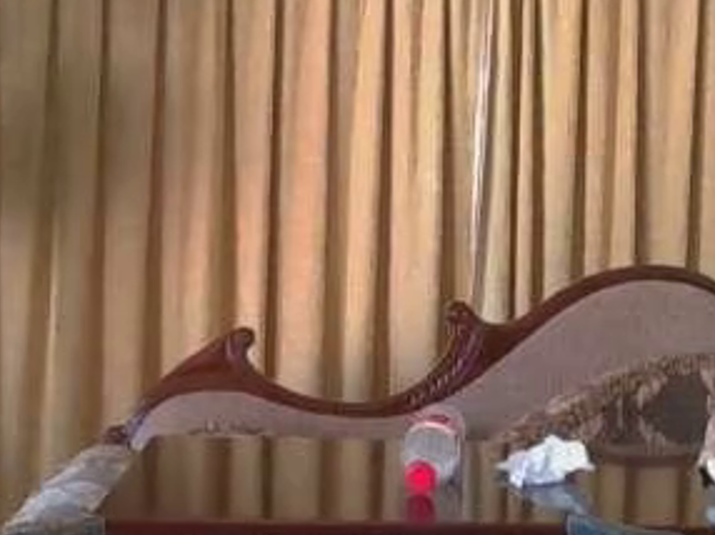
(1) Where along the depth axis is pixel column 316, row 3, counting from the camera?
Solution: 3055 mm
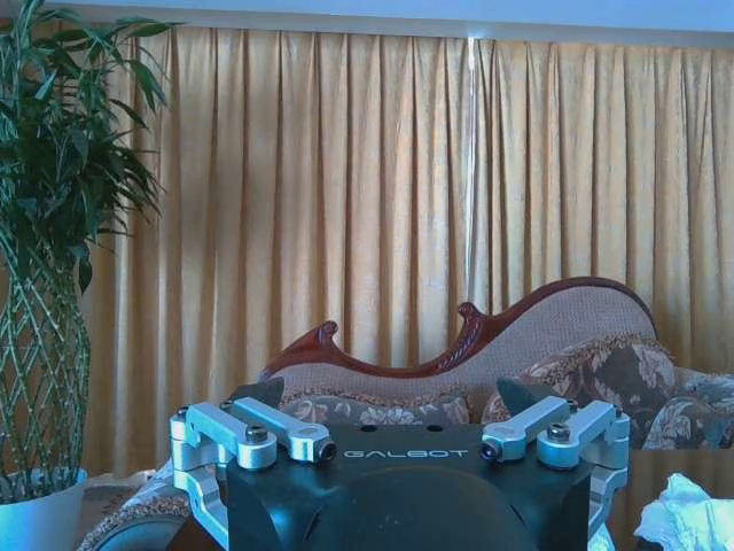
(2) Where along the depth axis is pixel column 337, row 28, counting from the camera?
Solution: 2296 mm
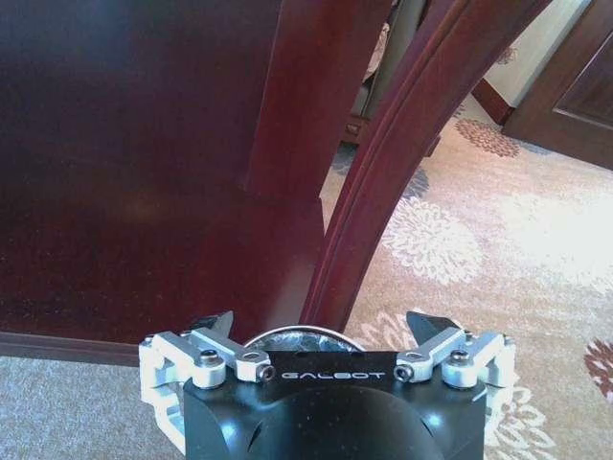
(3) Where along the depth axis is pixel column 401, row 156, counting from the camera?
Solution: 432 mm
